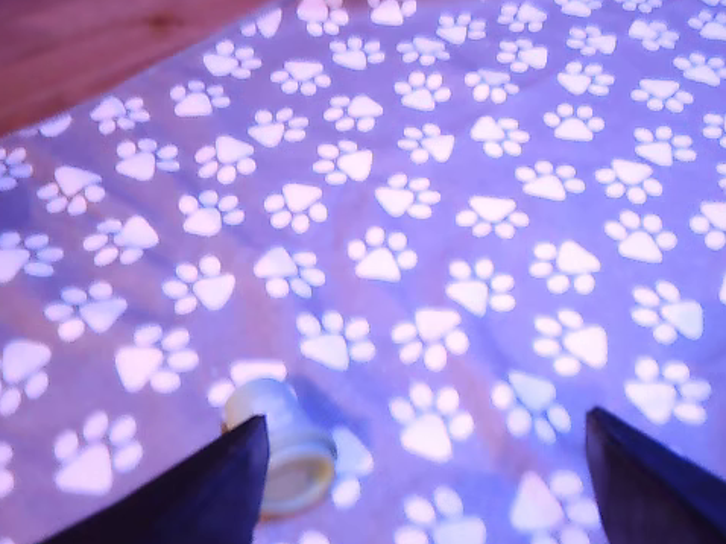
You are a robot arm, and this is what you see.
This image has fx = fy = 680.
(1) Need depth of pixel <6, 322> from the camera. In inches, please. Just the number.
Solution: 11.8
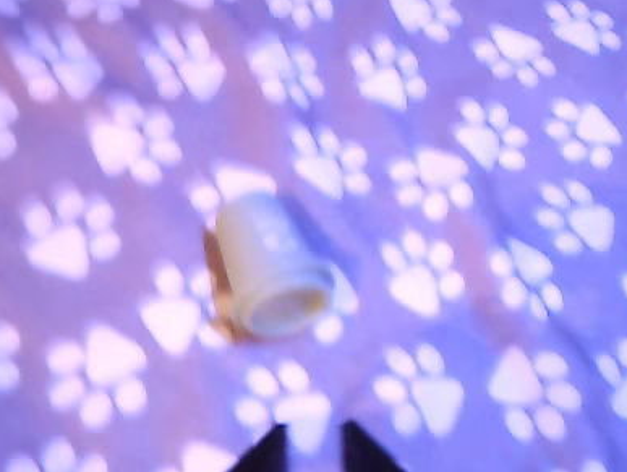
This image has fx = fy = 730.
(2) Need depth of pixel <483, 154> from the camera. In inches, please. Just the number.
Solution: 11.8
